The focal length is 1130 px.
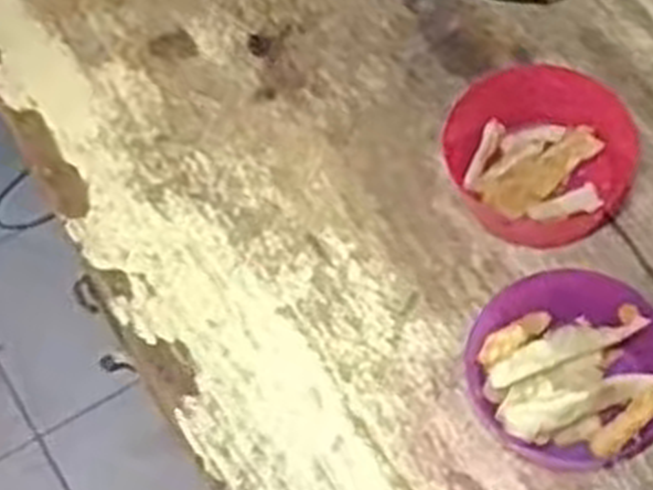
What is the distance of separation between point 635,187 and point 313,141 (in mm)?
211

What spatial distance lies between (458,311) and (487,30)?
22.2 cm

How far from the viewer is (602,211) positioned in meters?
0.695

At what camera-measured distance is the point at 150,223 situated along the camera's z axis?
74.5 cm

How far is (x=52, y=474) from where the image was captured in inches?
57.39

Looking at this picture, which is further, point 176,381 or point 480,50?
point 480,50

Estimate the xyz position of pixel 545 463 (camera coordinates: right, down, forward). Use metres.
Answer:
(0.123, 0.123, 0.621)

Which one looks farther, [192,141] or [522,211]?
[192,141]

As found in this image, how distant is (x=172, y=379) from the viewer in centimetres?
68.7

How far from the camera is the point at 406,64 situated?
2.585 ft

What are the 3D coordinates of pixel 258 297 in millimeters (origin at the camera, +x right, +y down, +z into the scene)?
(-39, 32, 703)

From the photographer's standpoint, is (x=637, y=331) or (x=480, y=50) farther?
(x=480, y=50)

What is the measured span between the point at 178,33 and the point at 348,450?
0.336m

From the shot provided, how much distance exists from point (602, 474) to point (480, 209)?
183mm

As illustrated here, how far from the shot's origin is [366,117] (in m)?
0.766

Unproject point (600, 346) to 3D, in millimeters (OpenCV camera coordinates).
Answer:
(152, 56, 615)

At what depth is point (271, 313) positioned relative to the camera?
697 mm

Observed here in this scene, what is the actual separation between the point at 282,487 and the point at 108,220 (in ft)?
0.706

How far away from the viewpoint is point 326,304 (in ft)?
2.287

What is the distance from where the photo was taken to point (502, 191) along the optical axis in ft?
2.295

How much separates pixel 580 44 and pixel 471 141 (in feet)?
0.416

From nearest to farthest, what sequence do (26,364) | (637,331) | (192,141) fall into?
(637,331)
(192,141)
(26,364)

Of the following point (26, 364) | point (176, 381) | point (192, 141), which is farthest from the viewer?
point (26, 364)
